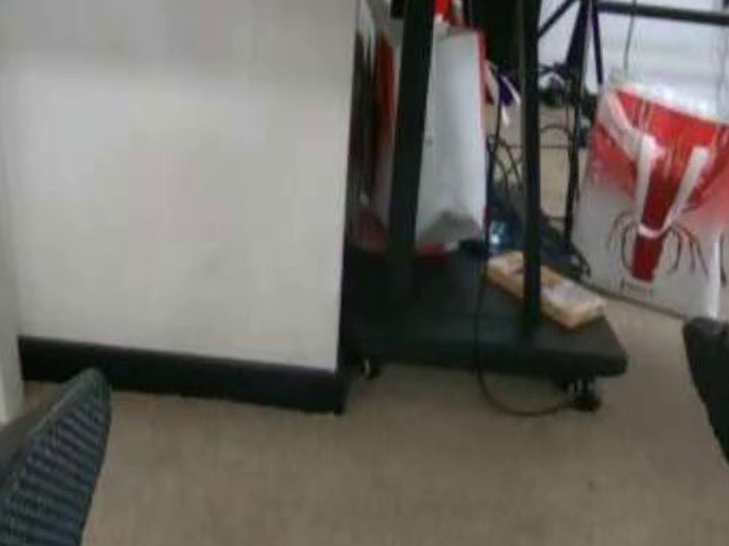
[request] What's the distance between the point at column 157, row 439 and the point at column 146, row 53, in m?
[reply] 0.354 metres
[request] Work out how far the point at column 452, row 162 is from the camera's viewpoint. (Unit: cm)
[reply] 108.4 centimetres
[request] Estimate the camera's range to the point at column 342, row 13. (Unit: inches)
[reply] 32.0 inches
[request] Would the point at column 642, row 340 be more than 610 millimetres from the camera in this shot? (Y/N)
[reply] Y
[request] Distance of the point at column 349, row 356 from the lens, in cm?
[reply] 100.2 centimetres
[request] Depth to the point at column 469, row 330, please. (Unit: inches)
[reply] 40.2 inches
